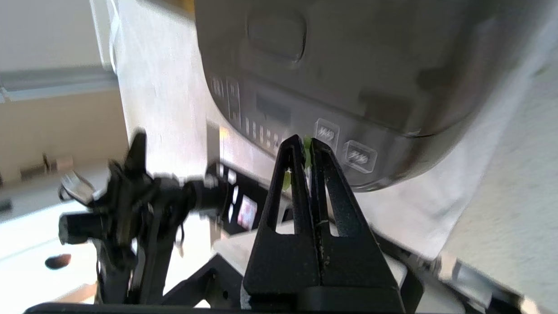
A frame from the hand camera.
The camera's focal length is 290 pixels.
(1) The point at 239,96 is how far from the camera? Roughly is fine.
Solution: 29 centimeters
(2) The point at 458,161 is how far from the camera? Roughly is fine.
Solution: 33 centimeters
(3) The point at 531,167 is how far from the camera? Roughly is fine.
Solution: 29 centimeters
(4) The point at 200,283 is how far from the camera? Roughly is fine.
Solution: 31 centimeters
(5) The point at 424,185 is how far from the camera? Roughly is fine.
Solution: 36 centimeters
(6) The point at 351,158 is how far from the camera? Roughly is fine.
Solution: 21 centimeters
